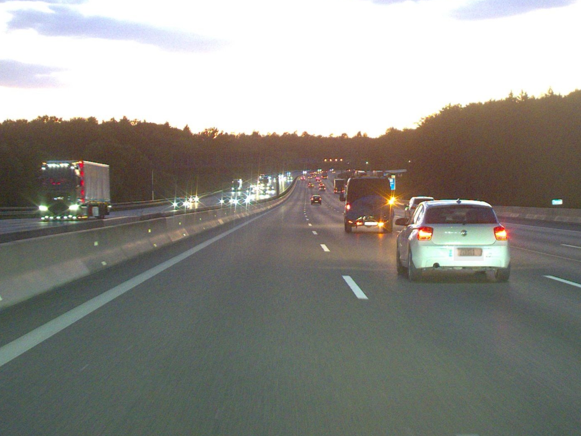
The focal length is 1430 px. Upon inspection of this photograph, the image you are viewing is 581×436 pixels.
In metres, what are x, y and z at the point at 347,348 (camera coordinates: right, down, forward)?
(0.56, 1.28, 14.07)

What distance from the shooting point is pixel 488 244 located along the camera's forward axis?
23119 millimetres

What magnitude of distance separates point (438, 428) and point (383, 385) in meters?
2.11

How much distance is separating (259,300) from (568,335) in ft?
19.6

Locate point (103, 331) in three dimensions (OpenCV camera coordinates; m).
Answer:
(-2.05, 1.23, 15.62)

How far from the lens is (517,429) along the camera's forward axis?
9261 mm

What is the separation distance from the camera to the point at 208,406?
33.3 feet

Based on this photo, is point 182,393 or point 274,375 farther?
point 274,375

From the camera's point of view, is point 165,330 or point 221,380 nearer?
point 221,380

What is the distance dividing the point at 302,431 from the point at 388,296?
39.4ft

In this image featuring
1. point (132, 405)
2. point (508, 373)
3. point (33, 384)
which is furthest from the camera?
point (508, 373)

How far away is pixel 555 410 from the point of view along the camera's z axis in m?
10.1

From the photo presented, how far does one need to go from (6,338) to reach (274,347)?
288 cm

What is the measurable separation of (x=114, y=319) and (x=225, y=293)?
480 centimetres

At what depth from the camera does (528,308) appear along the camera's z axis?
19087 mm

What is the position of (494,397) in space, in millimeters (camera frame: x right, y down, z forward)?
(1543, 1346, 10774)

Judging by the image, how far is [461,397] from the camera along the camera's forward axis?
35.3 feet

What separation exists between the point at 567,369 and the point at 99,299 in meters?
9.27

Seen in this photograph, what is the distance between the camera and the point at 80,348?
1396cm

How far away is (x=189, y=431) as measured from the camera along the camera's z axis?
361 inches

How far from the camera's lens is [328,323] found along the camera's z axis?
16.8 metres

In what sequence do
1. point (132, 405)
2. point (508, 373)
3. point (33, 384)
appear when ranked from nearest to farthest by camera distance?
point (132, 405), point (33, 384), point (508, 373)

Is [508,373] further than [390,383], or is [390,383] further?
[508,373]
